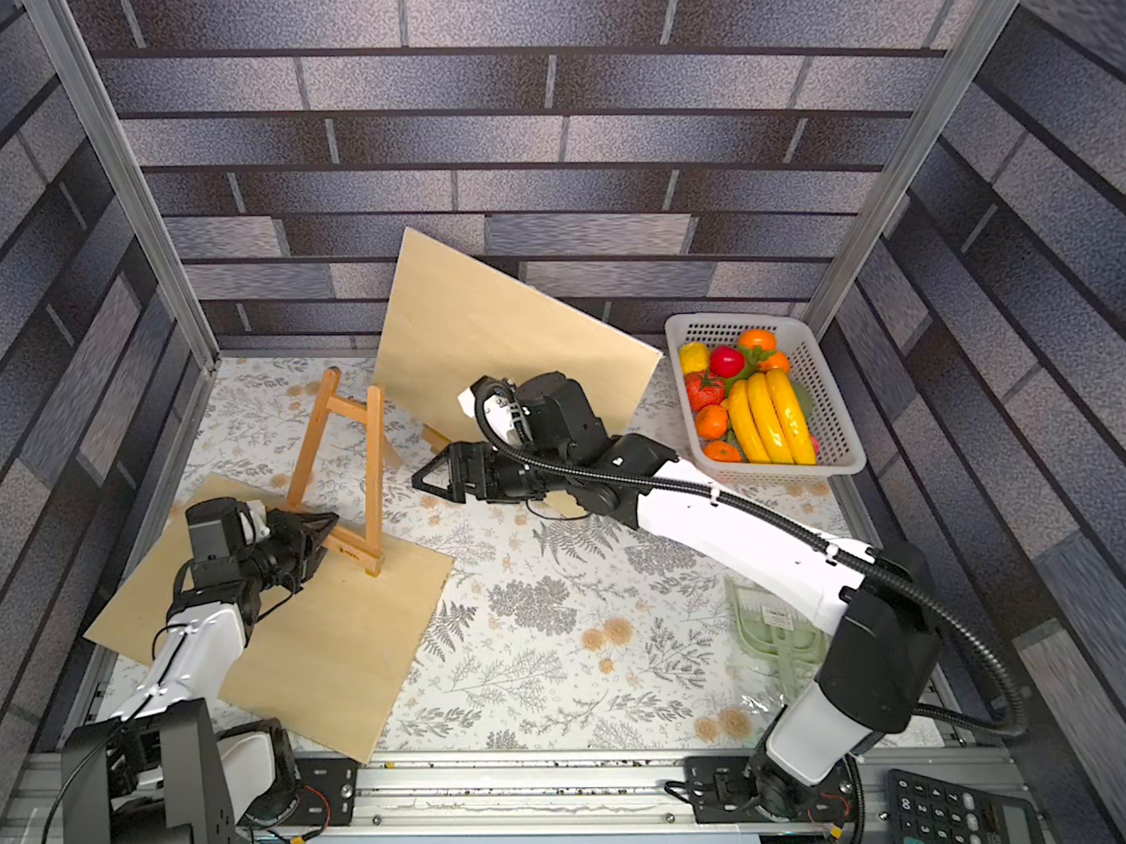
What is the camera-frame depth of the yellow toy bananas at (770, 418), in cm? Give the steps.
Edges: (760, 372), (780, 463)
Actual span ≈ 15.5 cm
Span in pixels = √((780 - 760)² + (463 - 372)²) = 93 px
Focal length ≈ 620 px
Distance = focal length × actual span / span in pixels = 620 × 15.5 / 93 = 103.3 cm
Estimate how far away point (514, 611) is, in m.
0.901
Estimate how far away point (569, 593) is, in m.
0.923
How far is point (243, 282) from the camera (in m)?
1.148
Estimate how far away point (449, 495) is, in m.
0.673
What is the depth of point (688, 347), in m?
1.155
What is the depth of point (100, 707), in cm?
82.4
